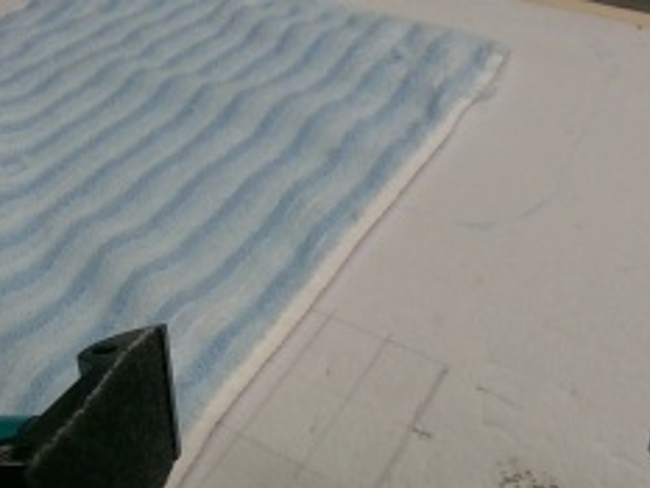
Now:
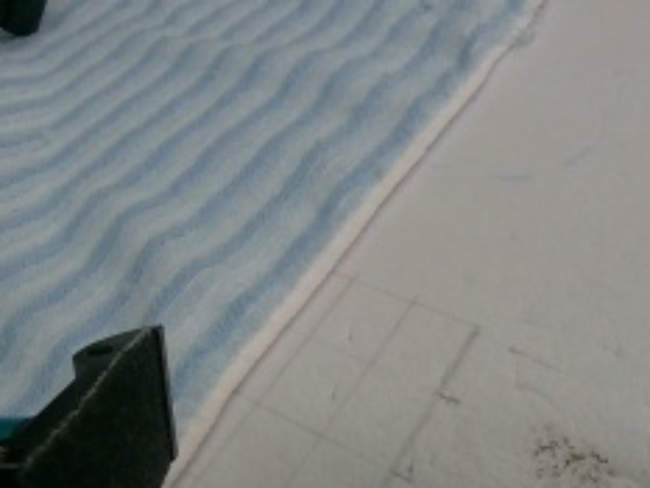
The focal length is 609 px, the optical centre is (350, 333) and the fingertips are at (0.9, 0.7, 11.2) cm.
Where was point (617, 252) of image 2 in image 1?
[572, 299]
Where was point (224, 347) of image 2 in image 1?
[208, 379]
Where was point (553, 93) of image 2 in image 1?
[514, 147]
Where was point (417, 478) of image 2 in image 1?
out of view
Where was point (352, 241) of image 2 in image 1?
[329, 280]
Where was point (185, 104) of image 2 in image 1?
[164, 137]
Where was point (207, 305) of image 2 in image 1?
[191, 338]
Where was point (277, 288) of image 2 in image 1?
[258, 323]
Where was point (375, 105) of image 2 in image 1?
[350, 149]
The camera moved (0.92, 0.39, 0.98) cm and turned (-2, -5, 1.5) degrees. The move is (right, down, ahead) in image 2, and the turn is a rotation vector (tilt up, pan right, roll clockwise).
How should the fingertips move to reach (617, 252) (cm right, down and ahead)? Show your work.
In image 1: (572, 299)
Lens distortion: small
Corrected for the turn = (572, 299) rotated by (2, 5, -1.5) degrees = (634, 269)
Disparity in x = 634 − 617 = 17 px
Pixels from centre = 634 − 350 = 284 px
Depth = (focal length × move right − pixels from centre × move ahead) ÷ disparity = (609 × 0.92 − 284 × 0.98) ÷ 17 = (560.28 − 278.32) ÷ 17 = 281.96 ÷ 17 = 16.6 cm
Right of the camera = (x − centre x) × depth ÷ focal length = (617 − 350) × 16.6 ÷ 609 = 7.3 cm
Down from the camera = (y − centre y) × depth ÷ focal length = (252 − 333) × 16.6 ÷ 609 = -2.2 cm
Offset = (right, down, depth) − fingertips = (7.3, -2.2, 16.6) − (0.9, 0.7, 11.2) = (6.4, -2.9, 5.4) cm
Between the fingers? no
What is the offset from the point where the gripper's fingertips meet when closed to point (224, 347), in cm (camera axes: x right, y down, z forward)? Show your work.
In image 1: (208, 379)
Lens distortion: small
Corrected for the turn = (208, 379) rotated by (2, 5, -1.5) degrees = (264, 360)
Disparity in x = 264 − 224 = 40 px
Pixels from centre = 264 − 350 = -86 px
Depth = (focal length × move right − pixels from centre × move ahead) ÷ disparity = (609 × 0.92 − (-86) × 0.98) ÷ 40 = (560.28 − (-84.28)) ÷ 40 = 644.56 ÷ 40 = 16.1 cm
Right of the camera = (x − centre x) × depth ÷ focal length = (224 − 350) × 16.1 ÷ 609 = -3.3 cm
Down from the camera = (y − centre y) × depth ÷ focal length = (347 − 333) × 16.1 ÷ 609 = 0.4 cm
Offset = (right, down, depth) − fingertips = (-3.3, 0.4, 16.1) − (0.9, 0.7, 11.2) = (-4.2, -0.3, 4.9) cm
Between the fingers? no
